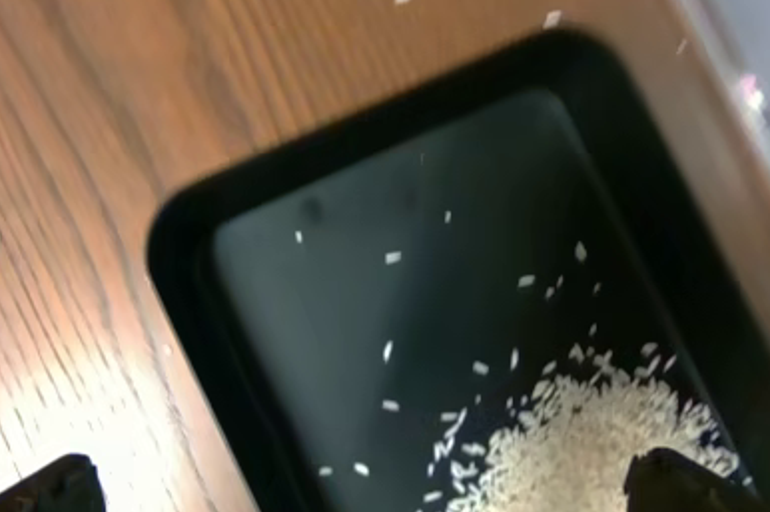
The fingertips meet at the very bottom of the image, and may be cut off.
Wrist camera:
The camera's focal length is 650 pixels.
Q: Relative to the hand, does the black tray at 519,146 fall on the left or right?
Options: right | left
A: right
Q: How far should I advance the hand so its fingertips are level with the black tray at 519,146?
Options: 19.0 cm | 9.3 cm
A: 19.0 cm
